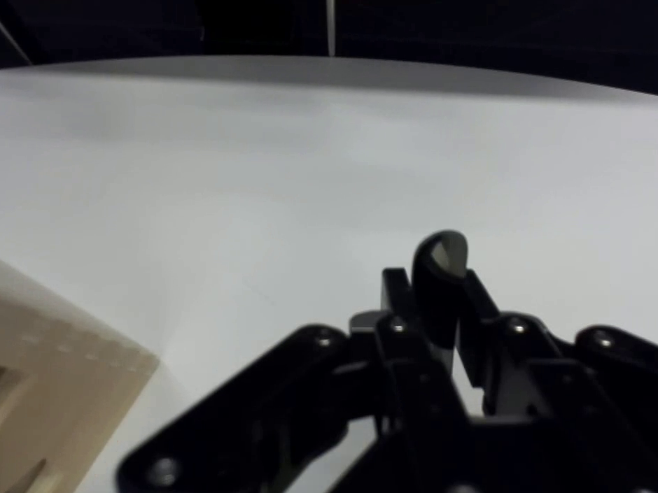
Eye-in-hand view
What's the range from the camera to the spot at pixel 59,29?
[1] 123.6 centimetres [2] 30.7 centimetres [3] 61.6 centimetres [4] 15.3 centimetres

1

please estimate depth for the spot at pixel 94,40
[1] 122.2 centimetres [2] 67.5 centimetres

1

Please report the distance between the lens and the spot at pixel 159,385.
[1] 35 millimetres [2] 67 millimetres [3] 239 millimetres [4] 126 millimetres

3

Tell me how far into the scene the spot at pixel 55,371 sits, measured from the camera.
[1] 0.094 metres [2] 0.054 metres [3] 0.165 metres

3

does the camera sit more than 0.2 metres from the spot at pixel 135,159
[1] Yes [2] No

1

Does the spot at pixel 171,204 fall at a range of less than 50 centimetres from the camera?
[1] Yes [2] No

1

